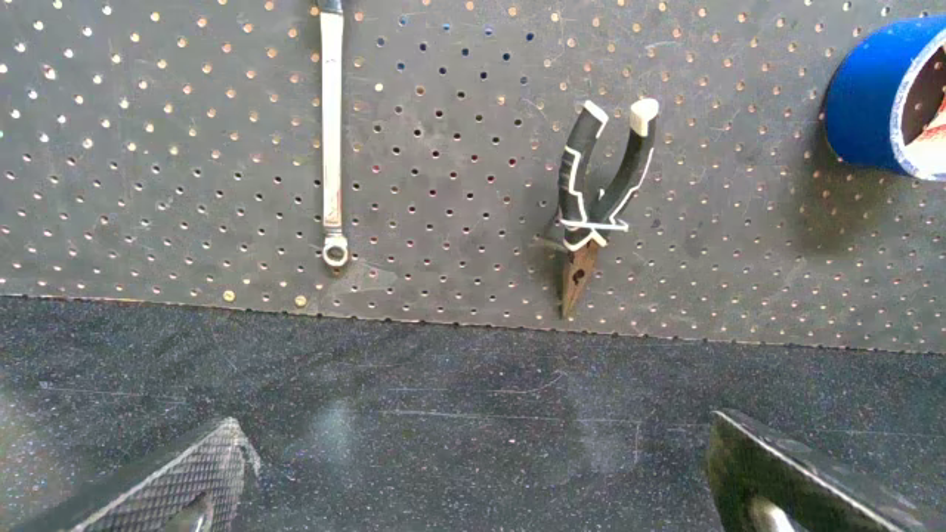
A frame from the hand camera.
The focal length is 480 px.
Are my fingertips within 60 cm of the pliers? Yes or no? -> yes
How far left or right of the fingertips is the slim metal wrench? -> left by 9.0 cm
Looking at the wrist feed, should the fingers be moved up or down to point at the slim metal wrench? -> up
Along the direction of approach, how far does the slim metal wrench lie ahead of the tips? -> 23.3 cm
